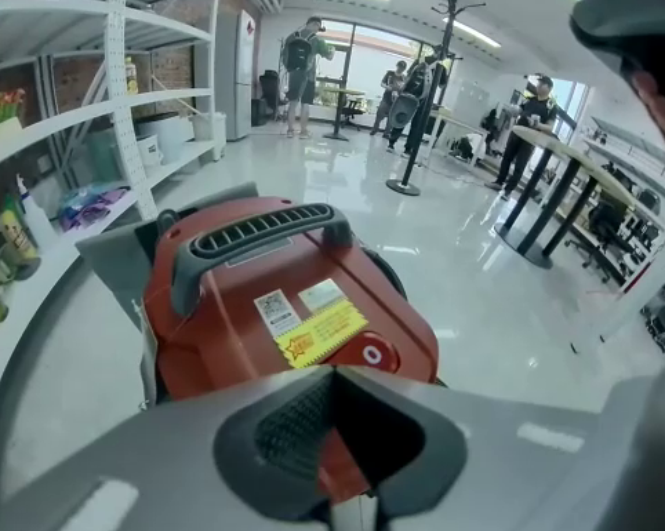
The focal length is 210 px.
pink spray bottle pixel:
not in the image
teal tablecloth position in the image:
no teal tablecloth visible
